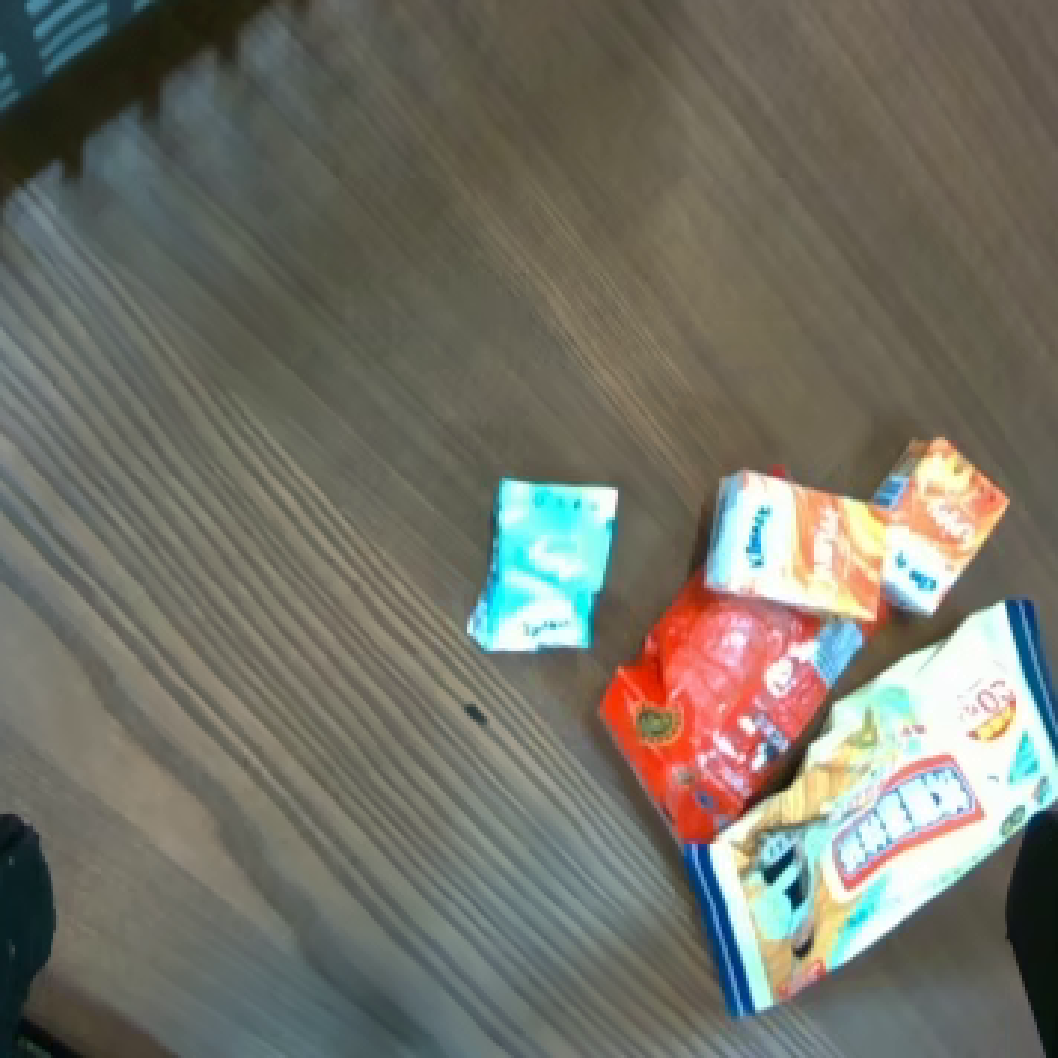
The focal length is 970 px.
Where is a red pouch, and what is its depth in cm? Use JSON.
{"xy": [711, 705], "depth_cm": 43.0}
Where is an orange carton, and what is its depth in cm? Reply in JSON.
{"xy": [940, 503], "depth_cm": 46.8}
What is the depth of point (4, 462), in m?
0.359
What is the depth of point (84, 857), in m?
0.386
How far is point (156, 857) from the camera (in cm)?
39.5
